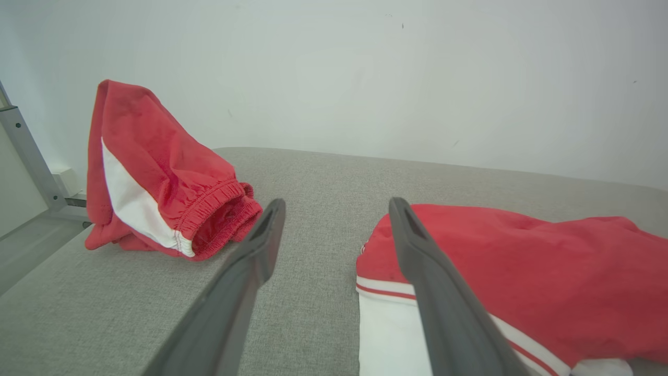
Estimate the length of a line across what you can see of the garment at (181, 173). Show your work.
Real size ≈ 13.8 cm
Edge pixels: (88, 163), (236, 179)
Size in pixels = sqrt((236 - 88)^2 + (179 - 163)^2) = 149 px
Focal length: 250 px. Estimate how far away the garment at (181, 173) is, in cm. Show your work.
Depth = focal length * real size / size in pixels = 250 * 13.8 / 149 = 23.2 cm
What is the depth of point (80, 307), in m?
0.210
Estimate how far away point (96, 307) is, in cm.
21.0
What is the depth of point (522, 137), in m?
0.632
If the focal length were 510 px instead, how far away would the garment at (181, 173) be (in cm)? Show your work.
Depth = focal length * real size / size in pixels = 510 * 13.8 / 149 = 47.2 cm
